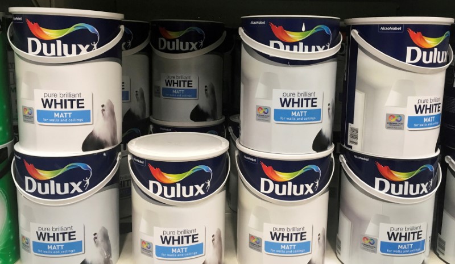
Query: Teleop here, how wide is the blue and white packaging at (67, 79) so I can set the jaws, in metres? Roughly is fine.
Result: ~0.2 metres
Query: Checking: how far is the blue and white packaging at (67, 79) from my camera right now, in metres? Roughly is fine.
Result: ~1.3 metres
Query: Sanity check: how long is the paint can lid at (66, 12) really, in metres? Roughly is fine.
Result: ~0.2 metres
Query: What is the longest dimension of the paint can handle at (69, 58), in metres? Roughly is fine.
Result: ~0.2 metres
